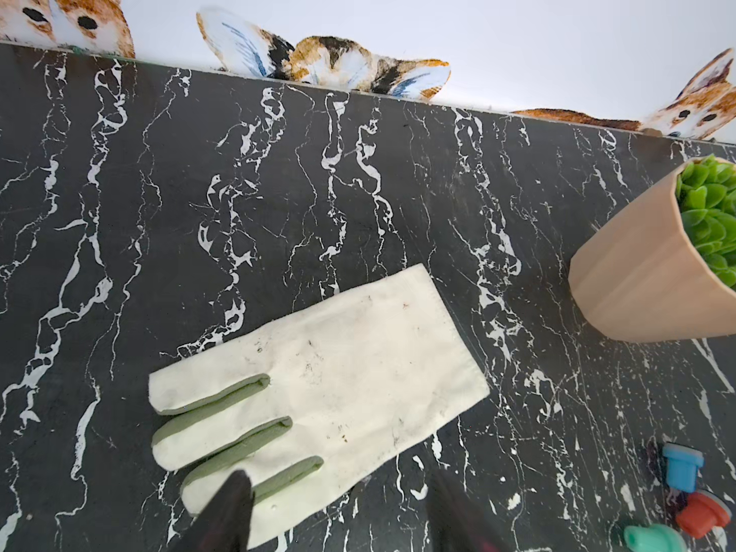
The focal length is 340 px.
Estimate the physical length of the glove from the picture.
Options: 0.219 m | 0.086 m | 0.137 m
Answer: 0.219 m
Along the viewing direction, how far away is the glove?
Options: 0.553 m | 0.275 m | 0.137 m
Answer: 0.275 m
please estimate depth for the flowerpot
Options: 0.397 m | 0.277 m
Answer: 0.277 m
